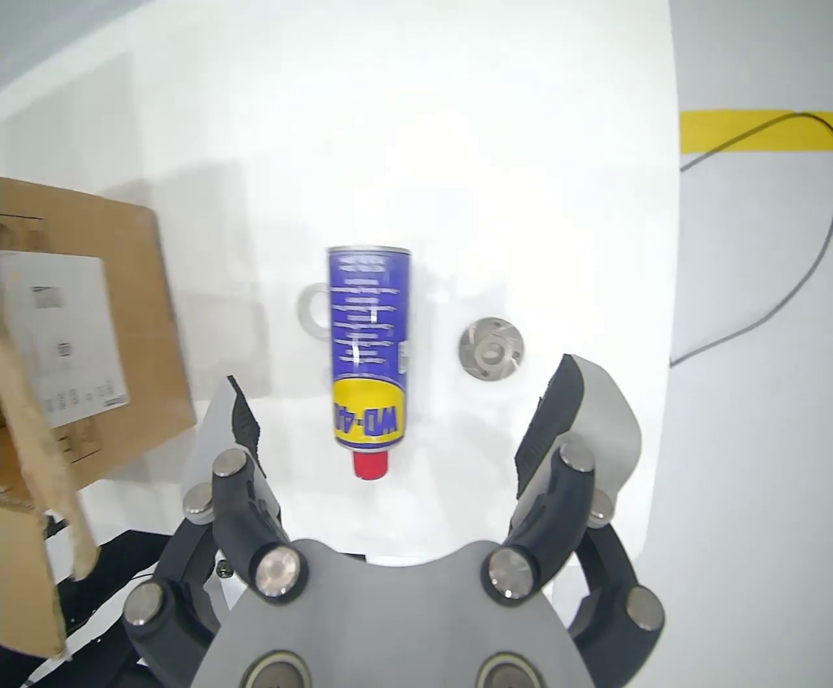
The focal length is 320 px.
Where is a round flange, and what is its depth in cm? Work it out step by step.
Position in the image: (490, 348)
Endpoints: (461, 336), (520, 363)
Apparent size = √((520 - 461)² + (363 - 336)²) = 65 px
True size ≈ 5.6 cm
Distance = focal length × true size / apparent size = 320 × 5.6 / 65 = 27.6 cm
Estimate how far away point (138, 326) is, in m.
0.292
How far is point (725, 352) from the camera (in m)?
0.792
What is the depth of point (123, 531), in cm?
40.8
